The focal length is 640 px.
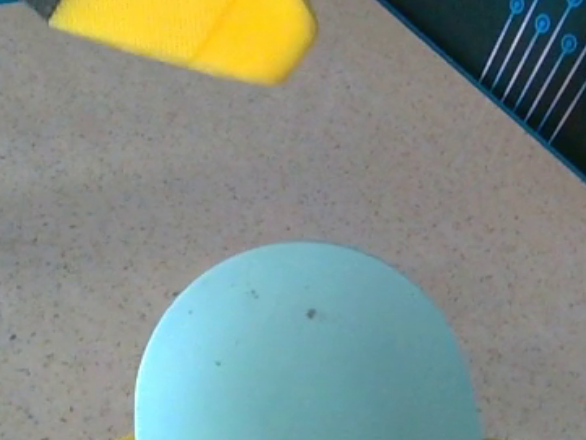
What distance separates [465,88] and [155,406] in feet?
2.171

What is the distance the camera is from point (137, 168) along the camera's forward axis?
52.0cm

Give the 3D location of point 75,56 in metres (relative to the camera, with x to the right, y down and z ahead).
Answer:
(-0.204, -0.154, 0.608)

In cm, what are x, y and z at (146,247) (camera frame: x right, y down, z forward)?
(-10.6, 2.0, 46.6)

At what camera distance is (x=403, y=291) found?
7.8 centimetres

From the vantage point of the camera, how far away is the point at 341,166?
562 millimetres

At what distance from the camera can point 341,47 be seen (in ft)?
2.282

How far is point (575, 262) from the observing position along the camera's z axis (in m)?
0.527

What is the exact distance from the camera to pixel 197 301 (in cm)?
7.8

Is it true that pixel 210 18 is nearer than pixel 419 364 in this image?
No

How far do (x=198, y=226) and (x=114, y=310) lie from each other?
0.314 feet

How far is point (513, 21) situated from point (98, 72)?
422mm

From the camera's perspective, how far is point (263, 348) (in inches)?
2.94

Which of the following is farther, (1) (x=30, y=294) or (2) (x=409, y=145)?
(2) (x=409, y=145)

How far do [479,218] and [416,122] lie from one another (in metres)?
0.130

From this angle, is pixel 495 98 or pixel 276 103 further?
pixel 495 98

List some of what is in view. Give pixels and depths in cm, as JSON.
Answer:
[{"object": "case", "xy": [307, 426], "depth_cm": 7.1}]

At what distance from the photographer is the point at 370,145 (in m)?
0.588
